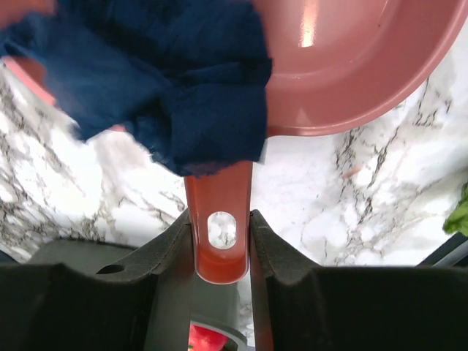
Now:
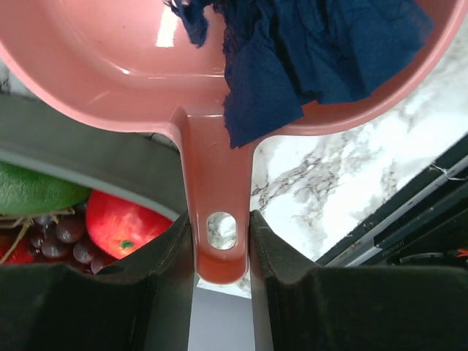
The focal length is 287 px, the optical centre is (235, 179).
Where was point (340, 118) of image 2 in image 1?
moved
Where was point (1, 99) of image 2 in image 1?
[101, 251]
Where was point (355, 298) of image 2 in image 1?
on the gripper
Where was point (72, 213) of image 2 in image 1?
hidden
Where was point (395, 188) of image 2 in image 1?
hidden
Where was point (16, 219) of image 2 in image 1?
hidden
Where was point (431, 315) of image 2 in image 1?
on the gripper
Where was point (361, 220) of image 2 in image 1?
hidden
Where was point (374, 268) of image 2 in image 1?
on the gripper
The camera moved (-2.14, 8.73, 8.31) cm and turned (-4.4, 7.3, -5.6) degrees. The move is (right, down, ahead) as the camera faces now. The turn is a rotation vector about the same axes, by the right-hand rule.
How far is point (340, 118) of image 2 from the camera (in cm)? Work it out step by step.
Same point in image 1: it moved, so can't triangulate
Depth by eye ≈ 9.6 cm
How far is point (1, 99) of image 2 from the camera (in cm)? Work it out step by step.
Same point in image 1: (101, 251)
Lens distortion: small
With the camera's turn undone = (101, 251) rotated by (4.4, -7.3, 5.6) degrees = (50, 216)
Shift in y = 216 - 99 = 117 px
Pixels from centre = 216 - 179 = 37 px
Depth = (focal length * move down - pixels from centre * move ahead) / shift = (287 * 8.73 - 37 * 8.31) / 117 = (2505.51 - 307.47) / 117 = 2198.04 / 117 = 18.8 cm
